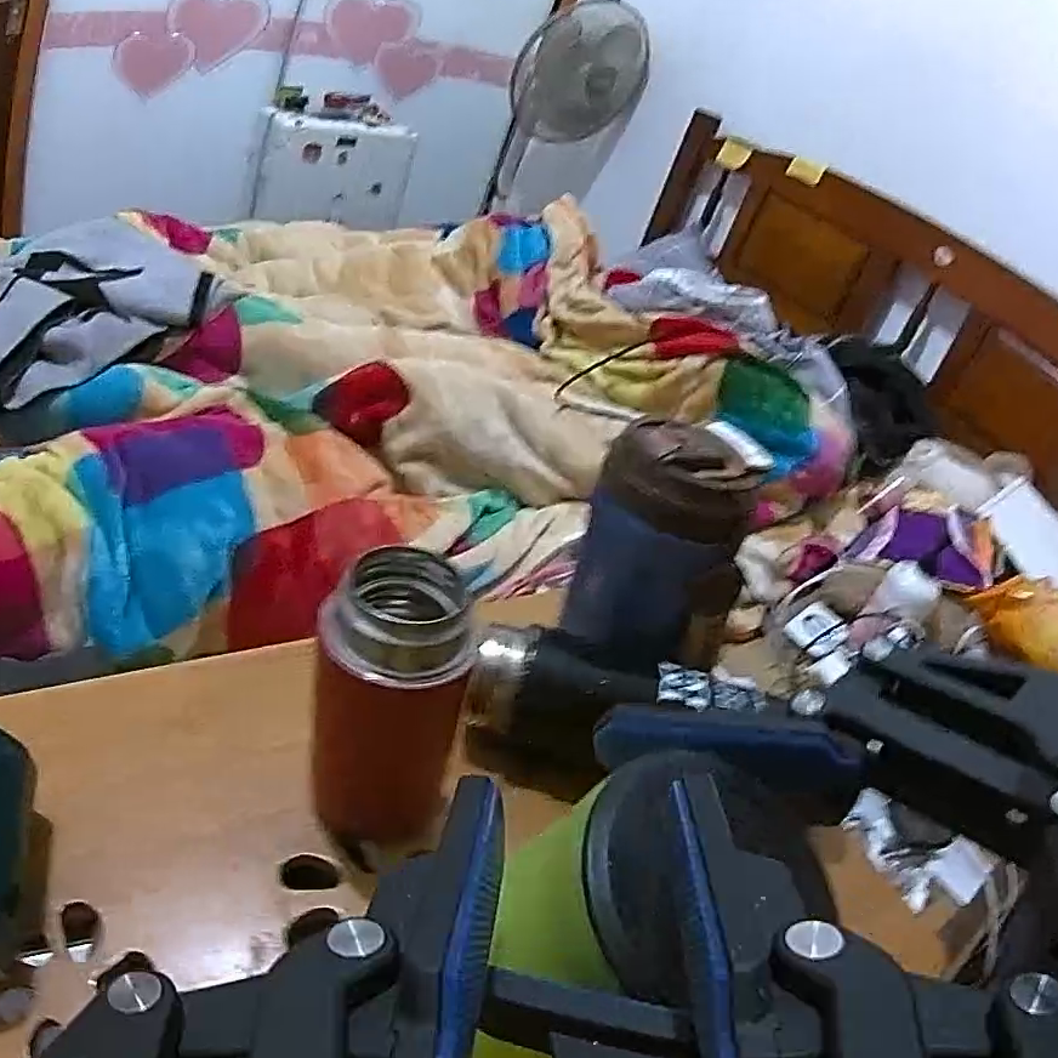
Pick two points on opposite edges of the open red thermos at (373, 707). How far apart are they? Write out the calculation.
Real size ≈ 5.8 cm
Edge pixels: (312, 704), (463, 712)
Size in pixels = √((463 - 312)² + (712 - 704)²) = 151 px
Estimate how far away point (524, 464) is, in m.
0.739
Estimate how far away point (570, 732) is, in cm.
35.4
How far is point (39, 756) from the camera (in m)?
0.276
